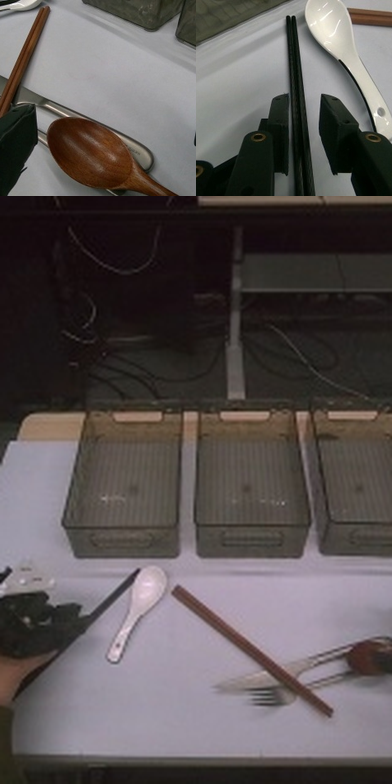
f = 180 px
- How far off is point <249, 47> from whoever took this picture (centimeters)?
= 15.3
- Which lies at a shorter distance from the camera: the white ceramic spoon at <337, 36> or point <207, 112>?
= point <207, 112>
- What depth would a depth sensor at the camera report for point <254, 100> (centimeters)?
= 13.2
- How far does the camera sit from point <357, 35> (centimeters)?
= 17.4
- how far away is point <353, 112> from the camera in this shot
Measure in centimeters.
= 13.8
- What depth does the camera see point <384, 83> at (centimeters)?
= 15.3
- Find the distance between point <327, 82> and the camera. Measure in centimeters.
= 14.7
